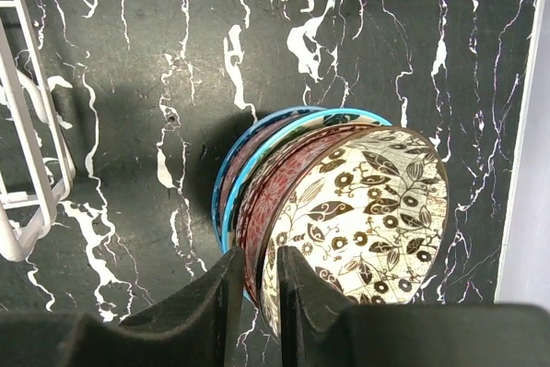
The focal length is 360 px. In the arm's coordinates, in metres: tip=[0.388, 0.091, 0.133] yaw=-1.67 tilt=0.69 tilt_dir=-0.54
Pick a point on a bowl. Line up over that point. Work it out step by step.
Bowl: at (368, 231)
Spot straight below the gripper: (261, 252)
Gap right in the image ≈ 0.082 m
Gap up in the image ≈ -0.013 m, ignoring height (the point only appears above the landing spot because of the viewpoint)
Image right, in the arm's axes = (cos(yaw), sin(yaw)) = (cos(-1.67), sin(-1.67)) = (-0.099, -0.995)
Image up, in the arm's axes = (-sin(yaw), cos(yaw)) = (0.995, -0.099)
Move = gap right · image right + gap up · image up = 0.082 · (-0.099, -0.995) + (-0.013) · (0.995, -0.099) = (-0.021, -0.080) m
Goal = tip + move = (0.388, 0.091) + (-0.021, -0.080) = (0.367, 0.011) m
Length of the move = √((-0.021)² + (-0.080)²) = 0.083 m
Lined up before the move (within 0.02 m)? 0.083 ≥ 0.02, so no
